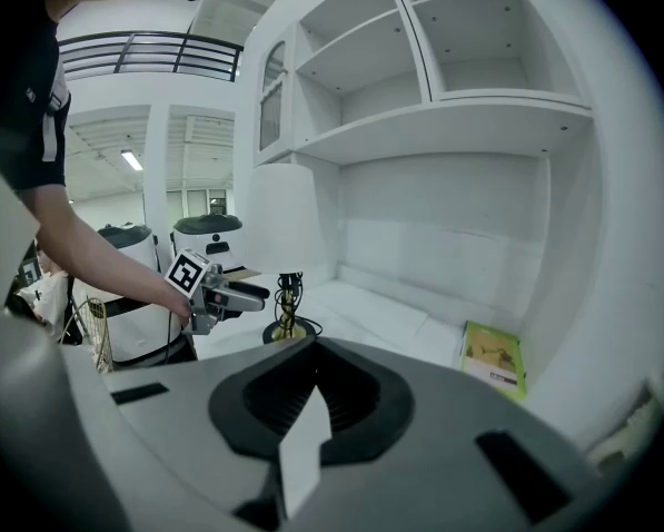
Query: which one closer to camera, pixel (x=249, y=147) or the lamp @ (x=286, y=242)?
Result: The lamp @ (x=286, y=242)
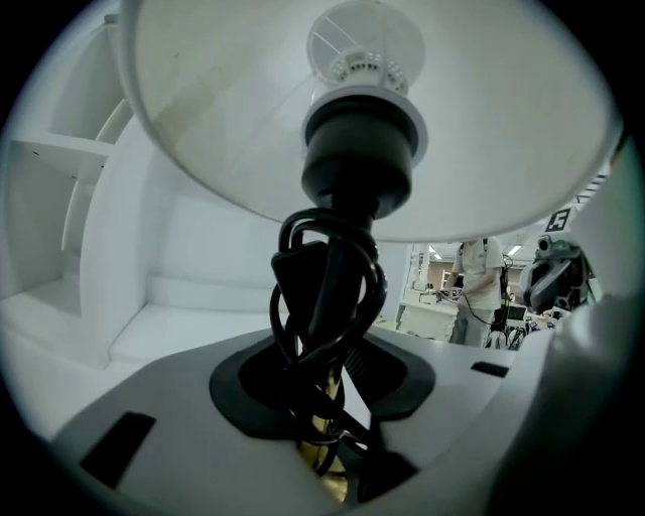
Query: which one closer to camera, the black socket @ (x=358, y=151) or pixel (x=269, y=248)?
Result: The black socket @ (x=358, y=151)
